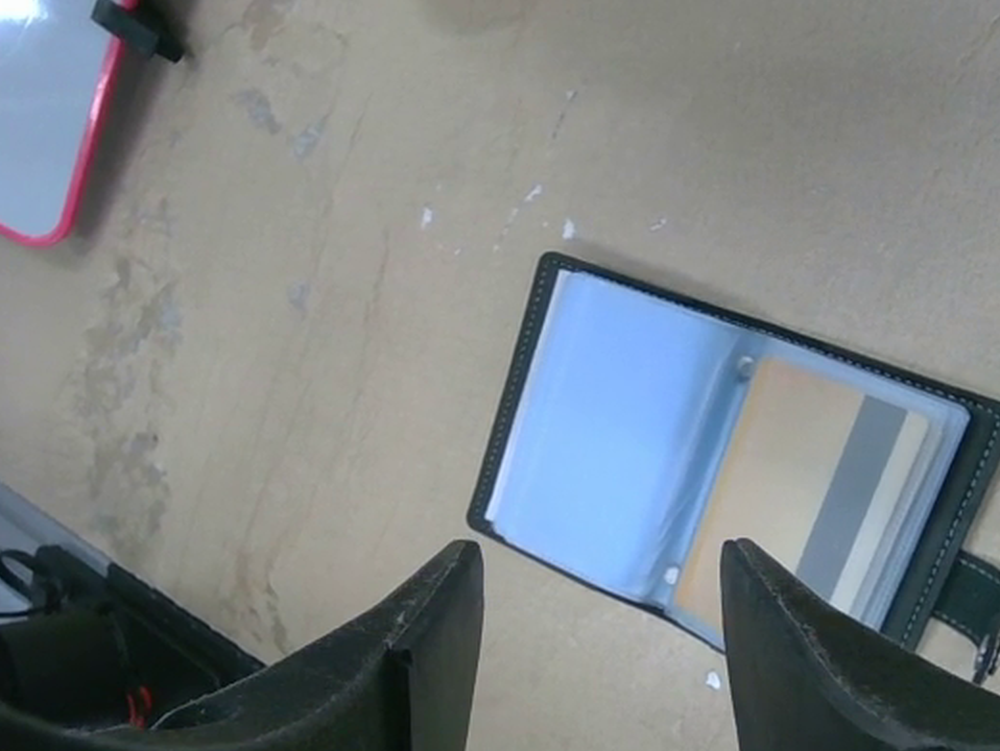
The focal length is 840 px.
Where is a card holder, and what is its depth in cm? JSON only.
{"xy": [697, 429], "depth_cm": 26.1}
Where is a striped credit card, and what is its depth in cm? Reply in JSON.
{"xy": [822, 467], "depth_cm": 24.1}
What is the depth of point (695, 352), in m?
0.259
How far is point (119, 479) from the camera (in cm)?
47.5
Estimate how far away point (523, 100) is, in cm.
30.7
